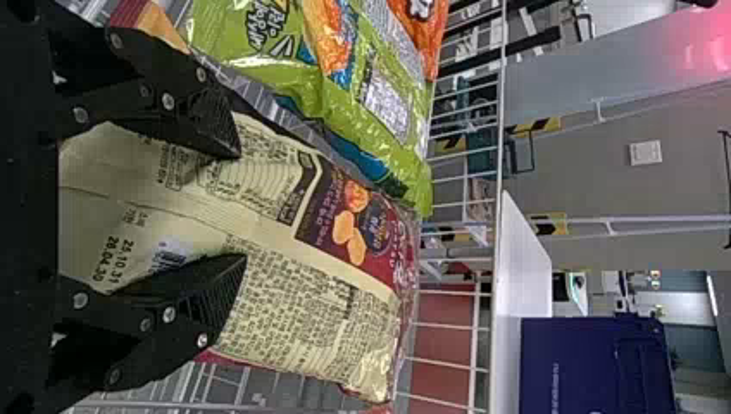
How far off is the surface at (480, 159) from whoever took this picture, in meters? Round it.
I'd estimate 1.72 meters.
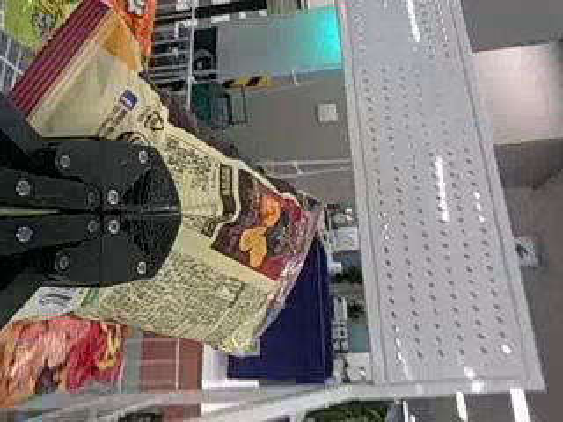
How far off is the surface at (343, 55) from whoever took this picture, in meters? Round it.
I'd estimate 0.58 meters.
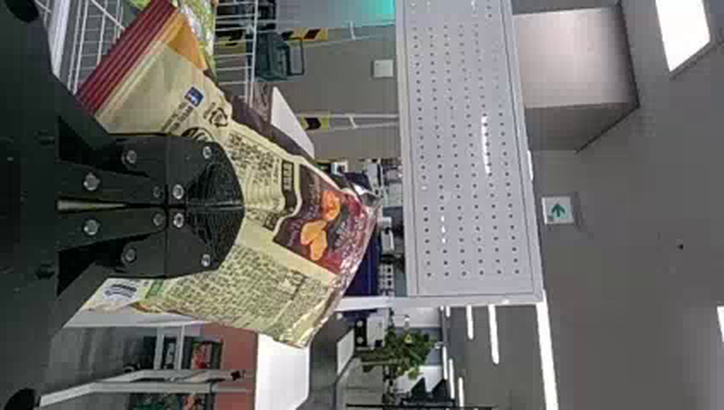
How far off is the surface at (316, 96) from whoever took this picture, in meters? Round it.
I'd estimate 2.50 meters.
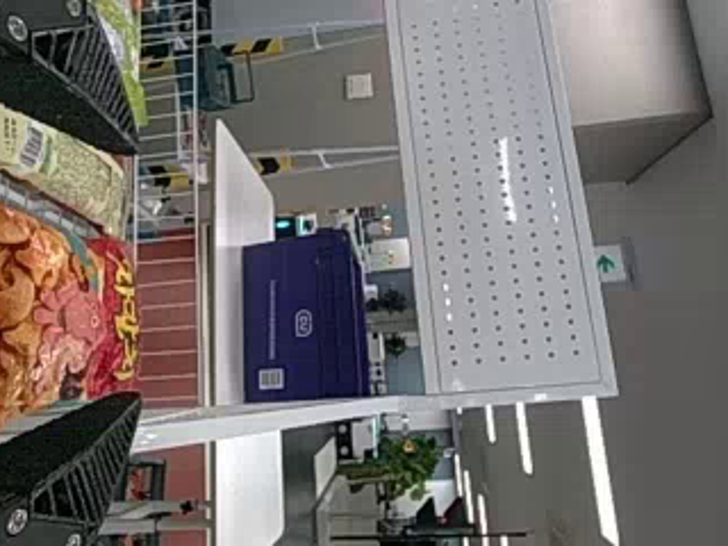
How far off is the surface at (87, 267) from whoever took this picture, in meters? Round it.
I'd estimate 0.41 meters.
